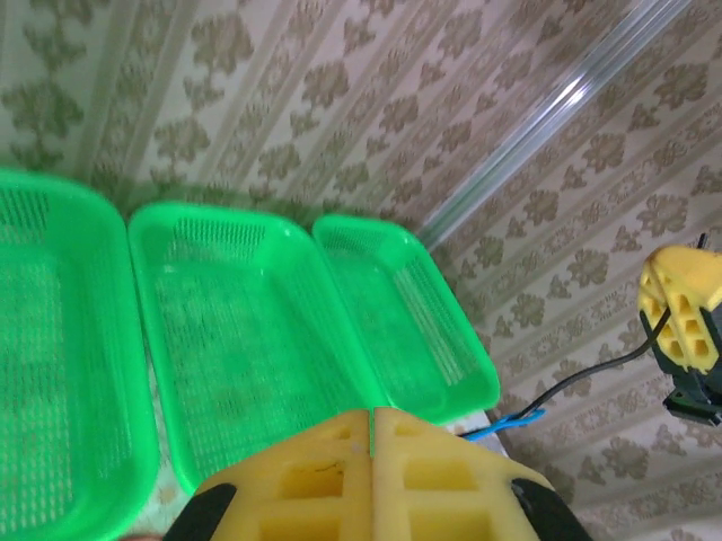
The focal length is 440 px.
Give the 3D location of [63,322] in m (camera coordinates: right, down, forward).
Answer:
(-0.332, 0.057, 0.480)

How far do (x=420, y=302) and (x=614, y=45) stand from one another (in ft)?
1.757

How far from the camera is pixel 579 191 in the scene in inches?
29.96

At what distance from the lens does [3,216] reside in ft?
1.550

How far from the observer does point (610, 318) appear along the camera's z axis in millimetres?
718

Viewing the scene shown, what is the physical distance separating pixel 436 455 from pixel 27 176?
54.7cm

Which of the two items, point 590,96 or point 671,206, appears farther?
point 590,96

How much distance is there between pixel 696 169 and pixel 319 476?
77.5cm

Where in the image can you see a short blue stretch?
(502, 425)

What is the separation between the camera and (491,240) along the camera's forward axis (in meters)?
0.883

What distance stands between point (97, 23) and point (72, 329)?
0.312 m

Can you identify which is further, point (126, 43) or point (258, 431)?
point (258, 431)

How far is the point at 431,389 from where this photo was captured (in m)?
0.763

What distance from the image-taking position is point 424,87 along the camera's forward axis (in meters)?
0.635

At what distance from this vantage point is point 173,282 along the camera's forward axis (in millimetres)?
593

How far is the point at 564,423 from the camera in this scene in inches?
30.22

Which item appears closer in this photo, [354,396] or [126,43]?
[126,43]

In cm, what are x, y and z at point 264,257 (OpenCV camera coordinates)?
(-15.5, -2.1, 68.1)
